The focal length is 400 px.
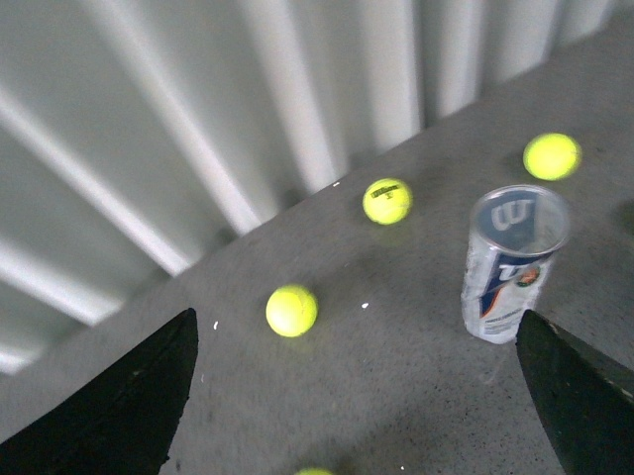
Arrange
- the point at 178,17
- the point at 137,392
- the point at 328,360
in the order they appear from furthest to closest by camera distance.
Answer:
the point at 328,360, the point at 178,17, the point at 137,392

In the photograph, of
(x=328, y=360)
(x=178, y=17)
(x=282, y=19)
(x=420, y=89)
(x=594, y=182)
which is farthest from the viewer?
(x=420, y=89)

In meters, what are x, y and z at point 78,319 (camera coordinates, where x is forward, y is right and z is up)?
(0.630, -0.382, -0.121)

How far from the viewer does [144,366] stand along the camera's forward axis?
0.252 ft

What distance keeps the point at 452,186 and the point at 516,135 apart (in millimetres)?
149

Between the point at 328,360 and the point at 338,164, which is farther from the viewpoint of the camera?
the point at 338,164

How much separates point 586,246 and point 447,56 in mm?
366

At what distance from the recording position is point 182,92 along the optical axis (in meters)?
0.46

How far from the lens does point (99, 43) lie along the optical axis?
396 mm

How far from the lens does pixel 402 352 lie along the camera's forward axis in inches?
19.34

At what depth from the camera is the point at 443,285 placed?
20.97 inches

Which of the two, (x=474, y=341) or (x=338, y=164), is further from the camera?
(x=338, y=164)

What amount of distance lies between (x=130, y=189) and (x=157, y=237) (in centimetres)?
9.1

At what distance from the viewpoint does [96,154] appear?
0.47 m

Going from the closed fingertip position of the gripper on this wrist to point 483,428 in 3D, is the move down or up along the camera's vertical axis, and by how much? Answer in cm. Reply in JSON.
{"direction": "down", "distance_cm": 17.7}

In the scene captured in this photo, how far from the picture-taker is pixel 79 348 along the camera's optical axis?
631 mm

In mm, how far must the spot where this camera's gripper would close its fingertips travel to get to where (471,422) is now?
399

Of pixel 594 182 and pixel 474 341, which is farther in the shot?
pixel 594 182

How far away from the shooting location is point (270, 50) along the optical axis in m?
0.48

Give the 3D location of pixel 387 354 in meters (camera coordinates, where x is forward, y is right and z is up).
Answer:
(0.495, 0.089, -0.139)

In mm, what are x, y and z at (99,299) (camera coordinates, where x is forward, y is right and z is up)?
(620, -342, -88)

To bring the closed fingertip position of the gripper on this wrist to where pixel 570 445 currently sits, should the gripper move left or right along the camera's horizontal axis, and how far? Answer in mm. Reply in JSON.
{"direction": "right", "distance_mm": 44}

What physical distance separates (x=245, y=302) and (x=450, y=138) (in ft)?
1.48

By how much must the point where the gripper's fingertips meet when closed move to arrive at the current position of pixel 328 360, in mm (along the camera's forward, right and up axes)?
(409, 6, -130)

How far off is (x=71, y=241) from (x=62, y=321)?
16.8cm

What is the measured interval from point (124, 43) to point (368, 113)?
14.05 inches

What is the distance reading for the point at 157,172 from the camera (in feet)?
1.73
